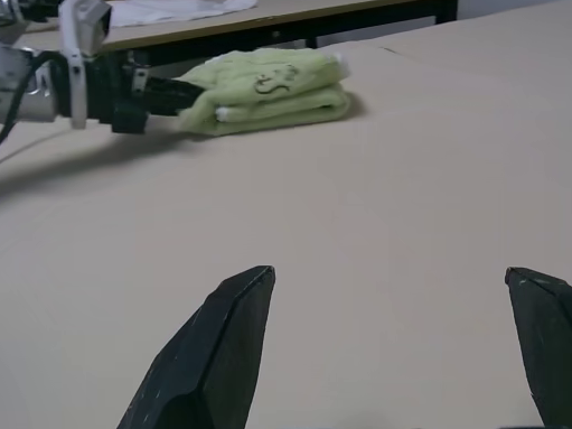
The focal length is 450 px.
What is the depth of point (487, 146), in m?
0.37
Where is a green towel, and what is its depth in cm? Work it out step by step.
Location: (262, 89)
Edges: (199, 97), (340, 78)
Size in pixels = √((340 − 199)² + (97 − 78)²) = 142 px
Actual size ≈ 13.7 cm
Distance from the camera = focal length × actual size / size in pixels = 450 × 13.7 / 142 = 43.4 cm
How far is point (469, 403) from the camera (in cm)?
17.3
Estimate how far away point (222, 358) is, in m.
0.09
